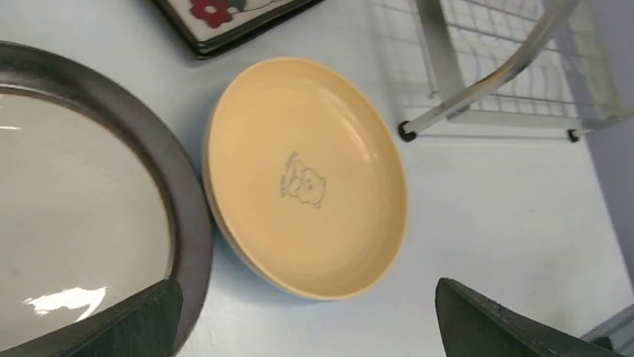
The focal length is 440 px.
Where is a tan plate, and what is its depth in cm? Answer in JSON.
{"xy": [305, 176], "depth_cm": 36.8}
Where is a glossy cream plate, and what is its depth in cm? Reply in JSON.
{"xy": [61, 221], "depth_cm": 26.4}
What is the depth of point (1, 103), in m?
0.251
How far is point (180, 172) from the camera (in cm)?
29.3
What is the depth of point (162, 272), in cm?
28.5
